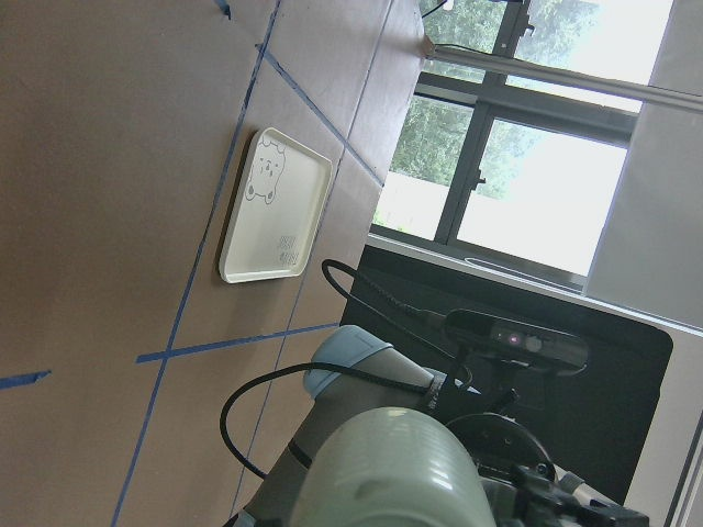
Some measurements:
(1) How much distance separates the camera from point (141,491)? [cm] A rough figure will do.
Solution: 67
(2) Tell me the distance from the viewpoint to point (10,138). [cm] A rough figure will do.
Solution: 36
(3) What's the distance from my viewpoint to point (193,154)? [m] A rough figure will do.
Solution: 0.56
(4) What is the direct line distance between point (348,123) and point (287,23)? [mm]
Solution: 343
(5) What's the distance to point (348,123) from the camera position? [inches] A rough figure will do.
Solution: 39
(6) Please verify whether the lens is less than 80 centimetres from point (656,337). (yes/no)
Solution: no
